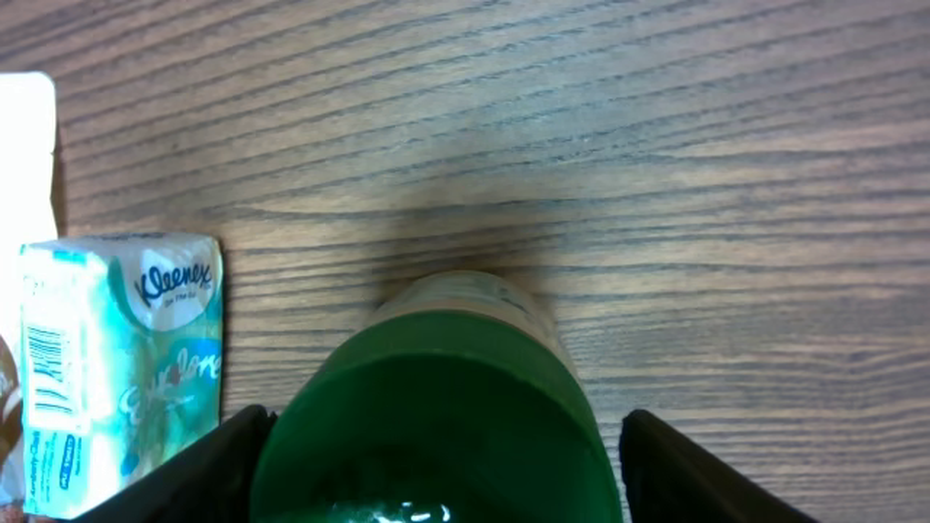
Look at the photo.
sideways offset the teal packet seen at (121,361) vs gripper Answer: left 8.8 cm
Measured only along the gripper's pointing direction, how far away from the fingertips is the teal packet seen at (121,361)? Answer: roughly 2.7 cm
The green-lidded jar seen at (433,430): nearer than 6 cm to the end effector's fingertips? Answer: yes
